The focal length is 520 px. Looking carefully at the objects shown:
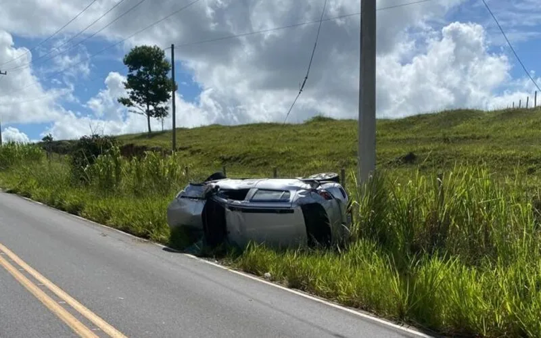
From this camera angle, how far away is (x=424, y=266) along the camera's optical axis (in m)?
6.85

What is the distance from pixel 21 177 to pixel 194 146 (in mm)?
22008

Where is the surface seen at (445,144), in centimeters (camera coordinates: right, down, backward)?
(1036, -146, -3109)

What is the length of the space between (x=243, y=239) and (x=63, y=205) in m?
10.00

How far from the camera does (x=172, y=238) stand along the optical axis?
11086mm

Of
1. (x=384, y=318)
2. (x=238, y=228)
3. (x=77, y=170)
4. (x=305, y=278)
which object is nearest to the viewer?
(x=384, y=318)

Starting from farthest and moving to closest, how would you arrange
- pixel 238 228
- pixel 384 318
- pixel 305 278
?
pixel 238 228 > pixel 305 278 > pixel 384 318

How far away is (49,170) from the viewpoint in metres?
23.9

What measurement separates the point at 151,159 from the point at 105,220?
323 centimetres

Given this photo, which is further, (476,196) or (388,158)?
(388,158)

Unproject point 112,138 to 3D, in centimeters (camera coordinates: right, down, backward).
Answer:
(-638, -122, -2122)

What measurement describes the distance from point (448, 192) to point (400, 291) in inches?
98.6

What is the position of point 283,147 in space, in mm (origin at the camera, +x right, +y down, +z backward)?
(927, -1579, -38906)

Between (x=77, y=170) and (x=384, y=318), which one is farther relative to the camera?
(x=77, y=170)

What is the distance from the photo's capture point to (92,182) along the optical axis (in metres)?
18.8

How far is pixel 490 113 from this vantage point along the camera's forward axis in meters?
42.0

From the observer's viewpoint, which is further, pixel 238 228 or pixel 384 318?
pixel 238 228

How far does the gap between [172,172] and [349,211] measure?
338 inches

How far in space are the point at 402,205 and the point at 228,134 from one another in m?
47.1

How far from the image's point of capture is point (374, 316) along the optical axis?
619 centimetres

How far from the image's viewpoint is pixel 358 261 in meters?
7.85

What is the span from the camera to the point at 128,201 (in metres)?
15.2

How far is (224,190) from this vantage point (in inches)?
400
